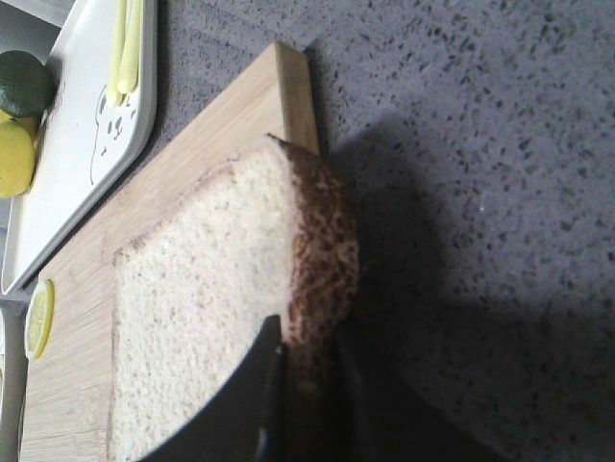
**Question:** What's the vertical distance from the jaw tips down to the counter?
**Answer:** 29 mm.

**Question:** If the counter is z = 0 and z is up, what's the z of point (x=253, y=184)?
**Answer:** 37 mm.

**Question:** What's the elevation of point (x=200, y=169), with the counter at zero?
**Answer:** 16 mm.

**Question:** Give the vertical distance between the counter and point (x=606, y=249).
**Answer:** 0 mm.

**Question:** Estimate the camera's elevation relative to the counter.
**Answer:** 112 mm.

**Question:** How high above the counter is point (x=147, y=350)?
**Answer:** 33 mm.

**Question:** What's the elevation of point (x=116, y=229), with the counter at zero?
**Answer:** 16 mm.

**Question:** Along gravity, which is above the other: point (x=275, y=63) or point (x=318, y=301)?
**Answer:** Point (x=318, y=301).

